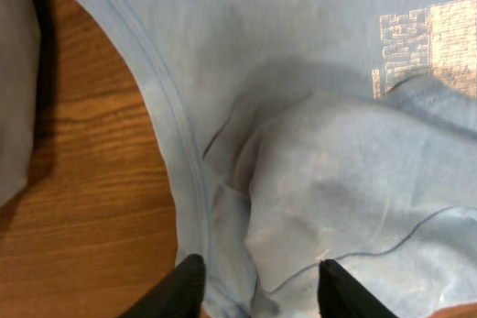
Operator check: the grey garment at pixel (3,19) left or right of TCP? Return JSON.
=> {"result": "left"}
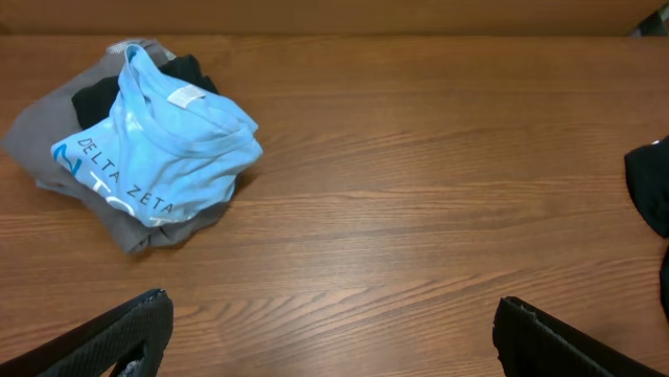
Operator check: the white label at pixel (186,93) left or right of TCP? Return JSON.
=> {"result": "left"}
